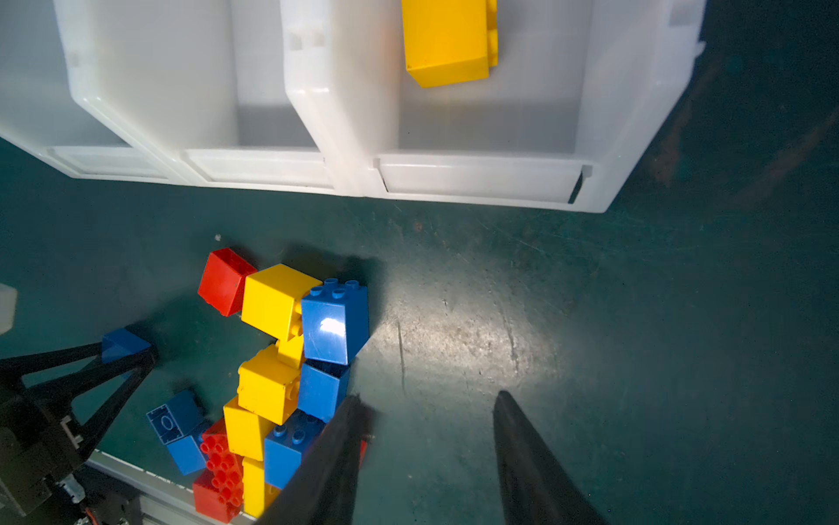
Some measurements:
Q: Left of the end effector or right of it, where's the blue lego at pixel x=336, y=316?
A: left
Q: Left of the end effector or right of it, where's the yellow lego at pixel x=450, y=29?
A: right
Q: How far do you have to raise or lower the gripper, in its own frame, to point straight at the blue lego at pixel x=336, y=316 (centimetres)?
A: 3.1 centimetres down
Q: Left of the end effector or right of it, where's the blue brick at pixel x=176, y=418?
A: left
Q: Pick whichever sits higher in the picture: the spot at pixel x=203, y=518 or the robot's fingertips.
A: the robot's fingertips
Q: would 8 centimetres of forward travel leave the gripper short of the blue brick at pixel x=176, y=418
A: yes
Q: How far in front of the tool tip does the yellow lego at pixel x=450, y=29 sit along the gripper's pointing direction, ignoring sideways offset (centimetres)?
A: 9.9 centimetres
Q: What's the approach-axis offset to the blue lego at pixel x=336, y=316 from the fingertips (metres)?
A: 0.083 metres
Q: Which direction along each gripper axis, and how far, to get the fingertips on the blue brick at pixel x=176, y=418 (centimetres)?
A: 21.3 centimetres left, then 15.7 centimetres down, then 10.8 centimetres forward
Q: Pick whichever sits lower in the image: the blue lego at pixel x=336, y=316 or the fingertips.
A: the fingertips
